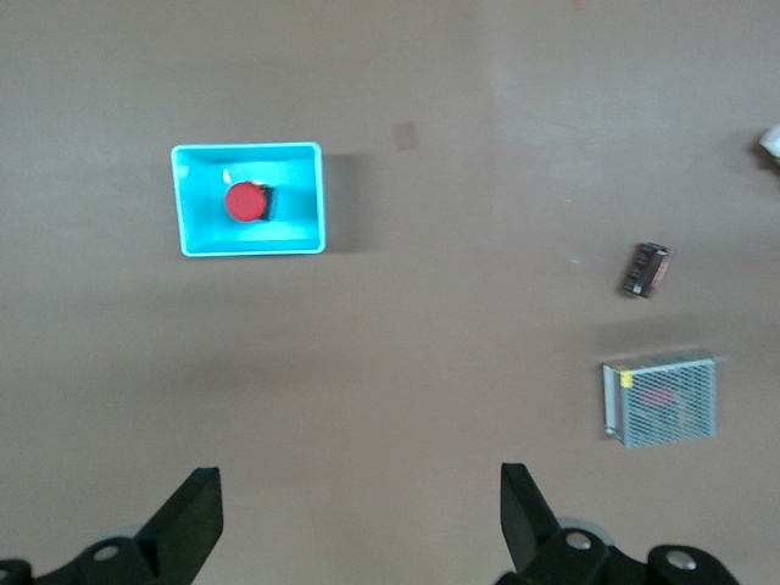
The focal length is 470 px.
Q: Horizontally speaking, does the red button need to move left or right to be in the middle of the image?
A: right
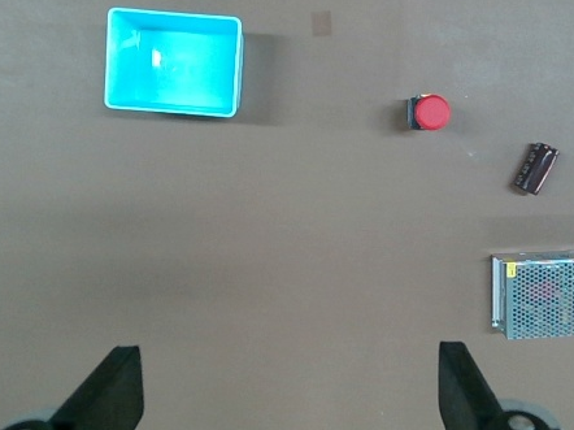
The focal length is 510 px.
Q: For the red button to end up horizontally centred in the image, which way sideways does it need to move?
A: left
